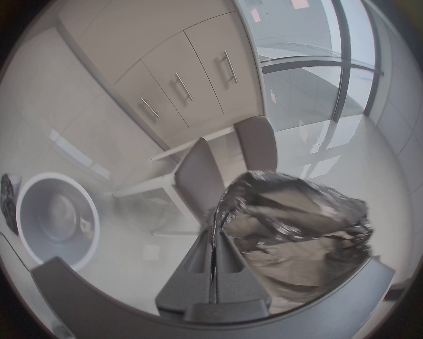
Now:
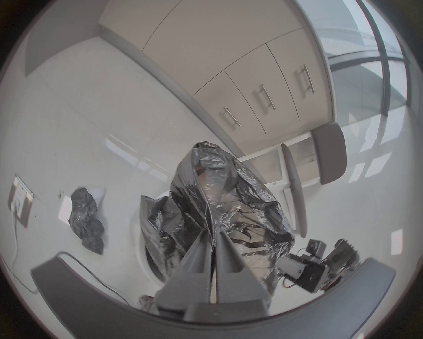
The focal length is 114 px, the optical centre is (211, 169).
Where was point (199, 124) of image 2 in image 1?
[121, 116]
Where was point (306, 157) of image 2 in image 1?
[237, 155]
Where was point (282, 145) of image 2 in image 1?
[200, 138]
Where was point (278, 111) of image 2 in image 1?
[198, 103]
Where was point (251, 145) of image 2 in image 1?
[176, 140]
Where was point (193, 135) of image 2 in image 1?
[110, 127]
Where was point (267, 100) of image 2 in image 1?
[185, 91]
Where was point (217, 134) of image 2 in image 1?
[143, 128]
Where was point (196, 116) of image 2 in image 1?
[121, 107]
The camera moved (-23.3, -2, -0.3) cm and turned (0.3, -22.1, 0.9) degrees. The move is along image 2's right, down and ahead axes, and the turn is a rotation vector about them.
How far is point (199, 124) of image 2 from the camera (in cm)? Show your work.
Same point in image 1: (121, 116)
Lens distortion: too large to triangulate
Depth by eye ~ 72.1 cm
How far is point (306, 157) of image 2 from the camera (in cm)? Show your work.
Same point in image 1: (237, 155)
Lens distortion: too large to triangulate
Depth by eye ~ 74.7 cm
